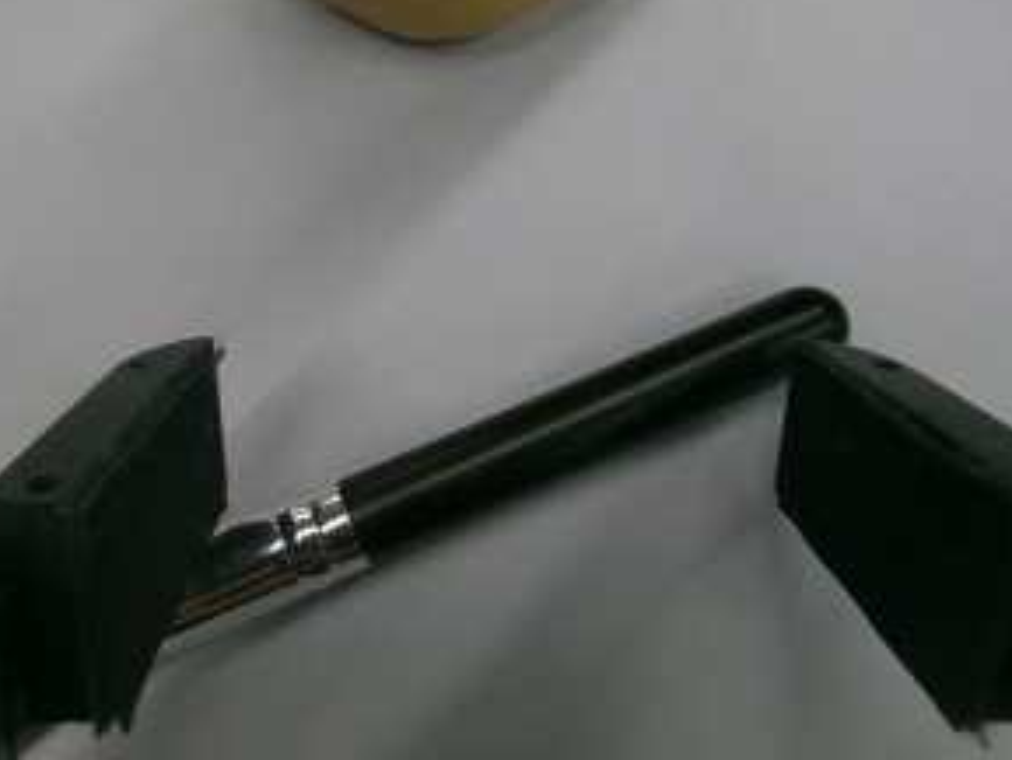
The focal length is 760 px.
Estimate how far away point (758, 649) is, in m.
0.100
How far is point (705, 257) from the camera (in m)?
0.117
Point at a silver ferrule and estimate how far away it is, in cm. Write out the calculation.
Location: (285, 551)
Endpoints: (240, 522), (274, 606)
Span in pixels = sqrt((274 - 240)^2 + (606 - 522)^2) = 91 px
True span: about 1.2 cm
Depth = focal length * true span / span in pixels = 760 * 1.2 / 91 = 10.0 cm
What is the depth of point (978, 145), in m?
0.120
